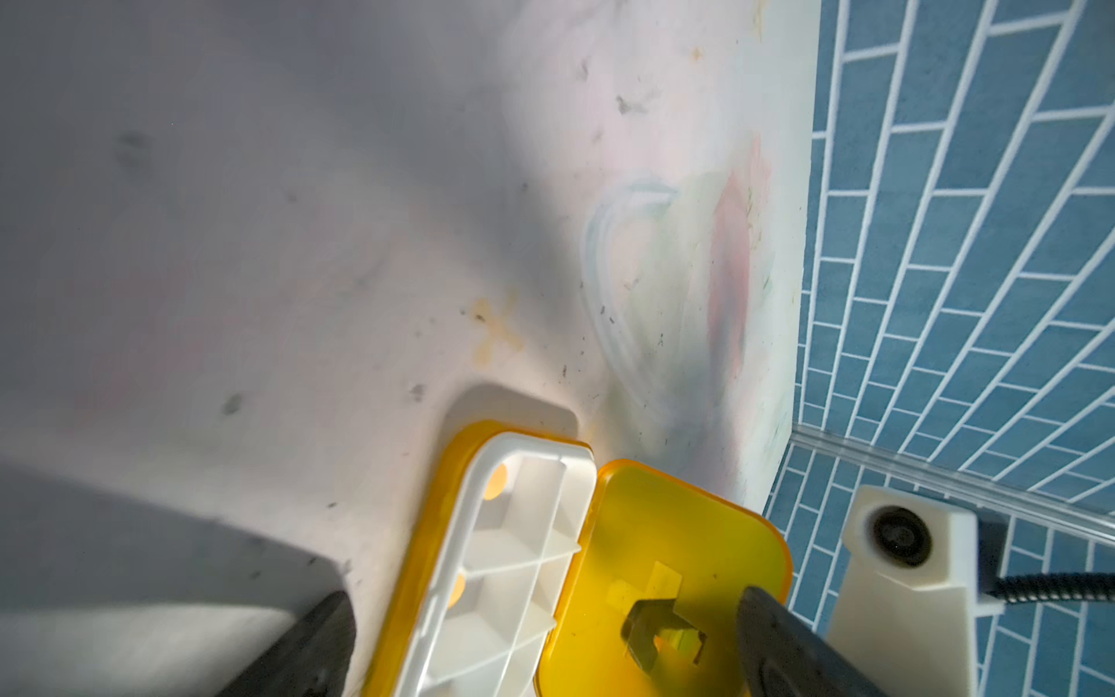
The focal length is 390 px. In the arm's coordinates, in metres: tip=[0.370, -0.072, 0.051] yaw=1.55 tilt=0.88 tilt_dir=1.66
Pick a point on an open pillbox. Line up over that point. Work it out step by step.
Open pillbox: at (507, 567)
Where the gripper would land: (474, 541)
Gap right in the picture ≈ 0.007 m
Gap up in the picture ≈ -0.011 m
Picture right, in the arm's axes = (cos(yaw), sin(yaw)) = (cos(1.55), sin(1.55)) = (0.021, 1.000)
Picture up, in the arm's axes = (-sin(yaw), cos(yaw)) = (-1.000, 0.021)
Move = gap right × picture right + gap up × picture up = 0.007 × (0.021, 1.000) + (-0.011) × (-1.000, 0.021) = (0.011, 0.007) m
New position = tip + move = (0.370, -0.072) + (0.011, 0.007) = (0.381, -0.065) m
Length of the move = √(0.011² + 0.007²) = 0.013 m
Lined up before the move (within 0.02 m)? 0.013 < 0.02, so yes
